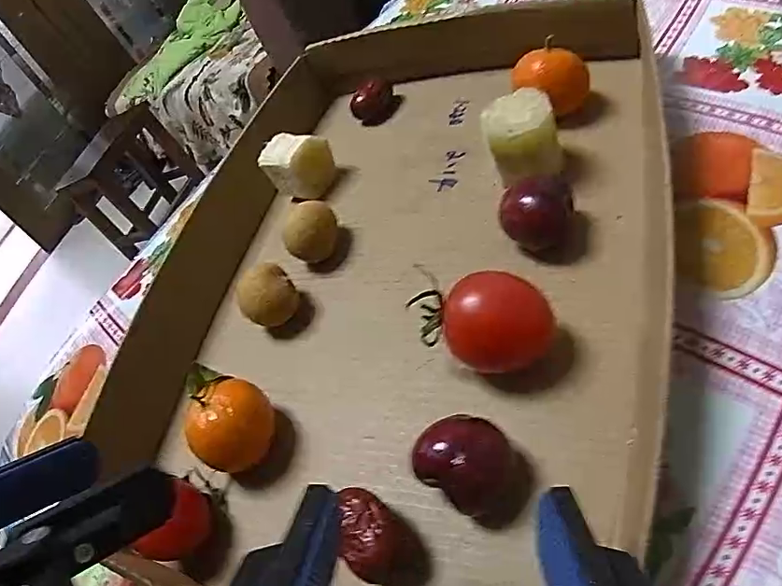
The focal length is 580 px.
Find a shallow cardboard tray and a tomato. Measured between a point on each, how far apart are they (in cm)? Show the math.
Shallow cardboard tray: at (354, 386), depth ~ 20.9 cm
Tomato: at (494, 314), depth ~ 16.9 cm
Difference across the image ~ 5.3 cm
Depth difference = 20.9 - 16.9 = 4.0 cm
Straight-line distance = sqrt(difference across the image**2 + depth difference**2) = sqrt(5.3**2 + 4.0**2) = 6.6 cm
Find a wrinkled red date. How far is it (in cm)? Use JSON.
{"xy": [370, 534], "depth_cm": 15.7}
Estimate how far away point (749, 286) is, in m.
0.178
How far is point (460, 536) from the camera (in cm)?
16.7
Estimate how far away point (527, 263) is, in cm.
21.2
